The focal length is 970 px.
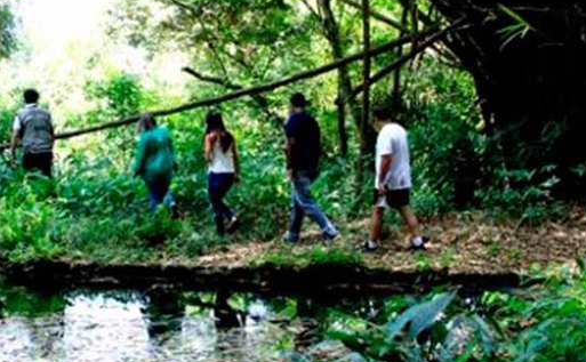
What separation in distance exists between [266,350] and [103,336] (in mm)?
1139

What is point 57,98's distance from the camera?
21.6 m

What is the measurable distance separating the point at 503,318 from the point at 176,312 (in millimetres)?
2326

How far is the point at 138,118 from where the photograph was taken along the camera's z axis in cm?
972

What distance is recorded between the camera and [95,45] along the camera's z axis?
68.6 feet

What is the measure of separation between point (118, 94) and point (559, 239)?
745 centimetres

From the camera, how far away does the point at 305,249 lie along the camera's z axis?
26.9 ft

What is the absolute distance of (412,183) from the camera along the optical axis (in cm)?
990

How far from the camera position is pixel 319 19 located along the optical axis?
1275cm

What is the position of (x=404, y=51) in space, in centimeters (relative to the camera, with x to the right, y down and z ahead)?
(130, -150, 1138)

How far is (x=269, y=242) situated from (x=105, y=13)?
30.1ft

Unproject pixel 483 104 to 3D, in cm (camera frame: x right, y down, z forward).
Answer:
(190, -76, 980)

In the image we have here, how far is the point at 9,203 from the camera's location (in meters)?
9.82

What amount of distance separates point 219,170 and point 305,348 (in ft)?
12.4

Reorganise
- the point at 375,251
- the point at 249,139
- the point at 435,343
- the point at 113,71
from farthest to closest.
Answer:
the point at 113,71
the point at 249,139
the point at 375,251
the point at 435,343

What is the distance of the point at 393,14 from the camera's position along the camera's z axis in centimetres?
1266

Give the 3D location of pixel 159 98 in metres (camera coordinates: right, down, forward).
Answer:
(-2.01, -1.24, 14.55)

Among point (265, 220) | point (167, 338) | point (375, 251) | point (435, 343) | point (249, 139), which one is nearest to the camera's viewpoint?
point (435, 343)

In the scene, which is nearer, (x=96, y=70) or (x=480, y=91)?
(x=480, y=91)

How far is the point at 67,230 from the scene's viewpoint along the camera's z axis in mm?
9290

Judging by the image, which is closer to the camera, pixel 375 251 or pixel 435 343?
pixel 435 343

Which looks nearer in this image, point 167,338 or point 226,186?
point 167,338

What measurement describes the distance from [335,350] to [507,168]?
4.31m
